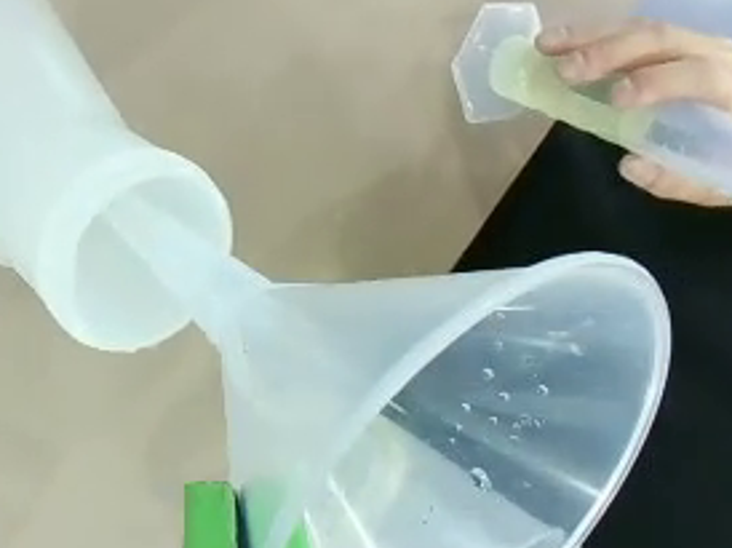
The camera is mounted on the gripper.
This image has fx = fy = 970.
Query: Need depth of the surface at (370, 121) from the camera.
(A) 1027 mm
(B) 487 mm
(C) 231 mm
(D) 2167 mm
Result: (B)
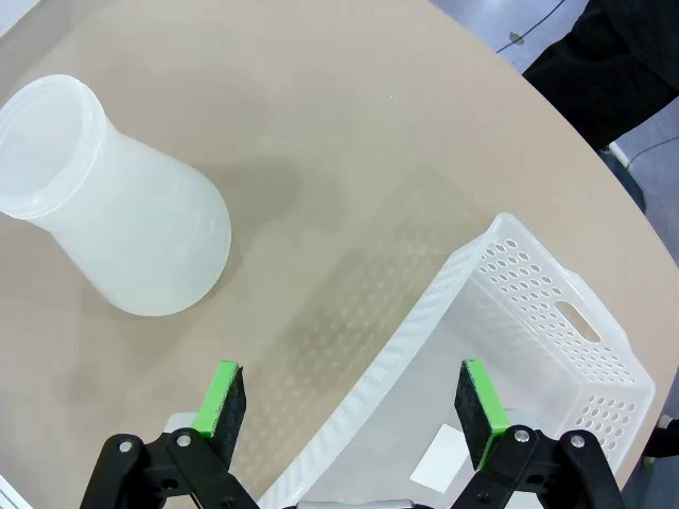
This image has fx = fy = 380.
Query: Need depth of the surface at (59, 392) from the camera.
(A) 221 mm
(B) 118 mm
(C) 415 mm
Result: (A)
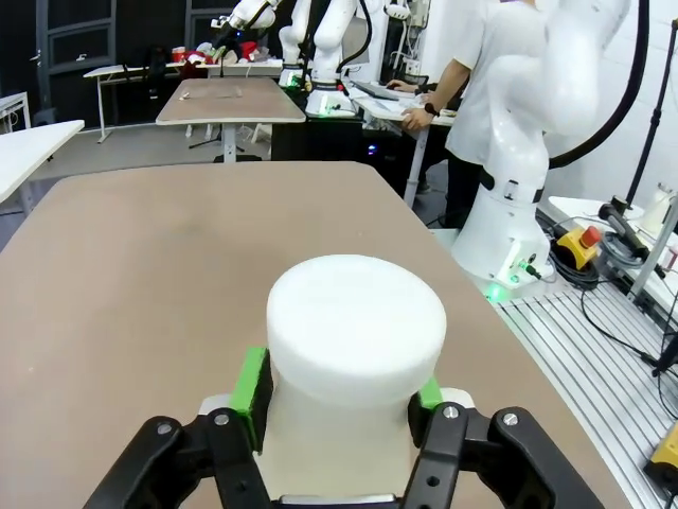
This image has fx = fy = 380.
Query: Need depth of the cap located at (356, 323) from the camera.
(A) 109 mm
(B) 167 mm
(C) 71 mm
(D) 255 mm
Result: (A)
